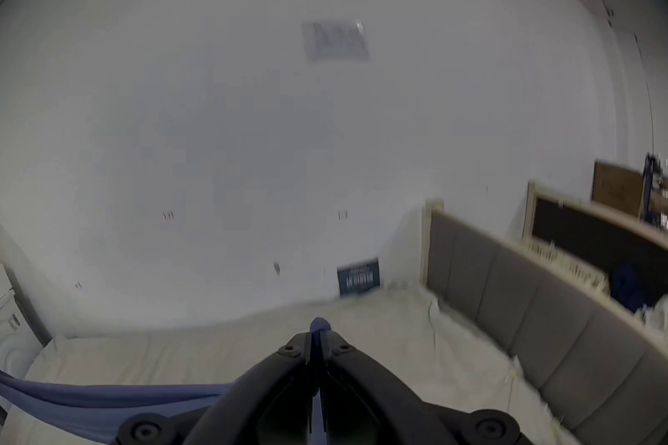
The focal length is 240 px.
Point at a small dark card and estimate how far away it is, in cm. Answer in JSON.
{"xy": [358, 277], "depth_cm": 94.5}
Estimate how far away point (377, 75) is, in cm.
70.1
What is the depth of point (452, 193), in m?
0.919
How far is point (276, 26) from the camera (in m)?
0.575
